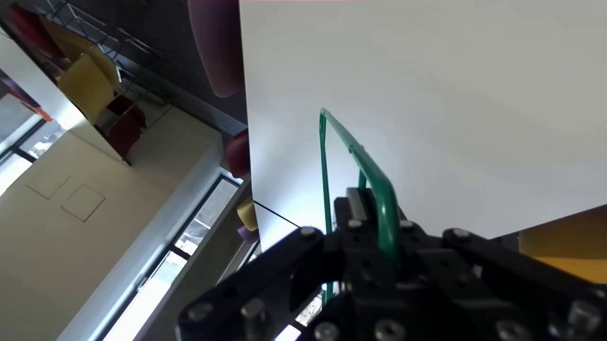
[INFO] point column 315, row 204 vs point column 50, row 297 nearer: Point column 315, row 204
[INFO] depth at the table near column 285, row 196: 139.2 cm
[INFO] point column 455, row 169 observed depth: 69.1 cm
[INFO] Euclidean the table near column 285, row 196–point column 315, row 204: 16.3 cm
